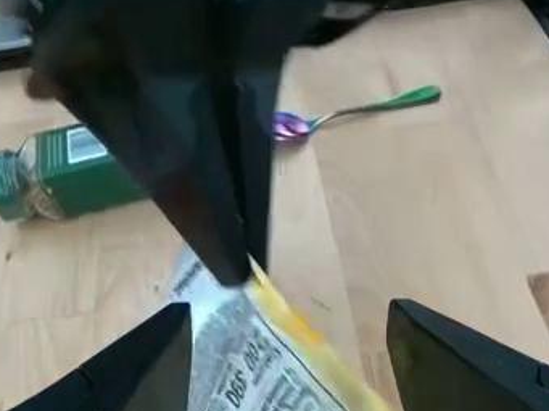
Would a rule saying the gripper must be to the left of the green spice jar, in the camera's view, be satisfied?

No

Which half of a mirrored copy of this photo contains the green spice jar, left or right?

Right

